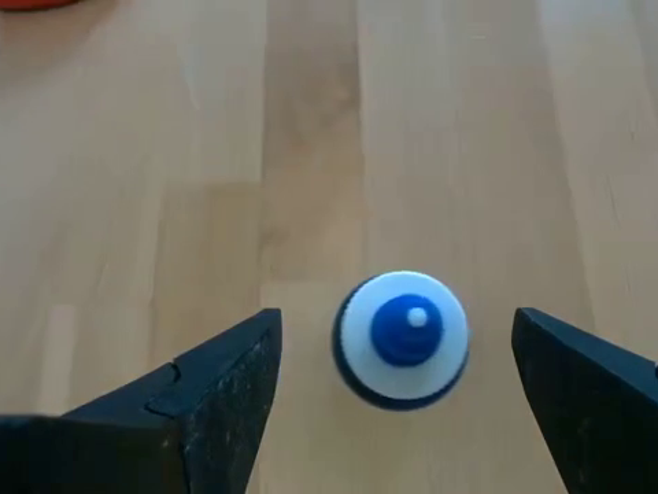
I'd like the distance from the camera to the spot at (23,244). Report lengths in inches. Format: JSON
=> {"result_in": 8.3}
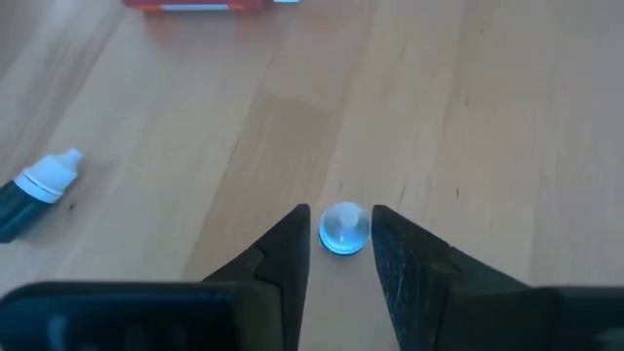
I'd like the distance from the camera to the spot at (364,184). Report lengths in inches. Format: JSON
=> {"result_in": 5.8}
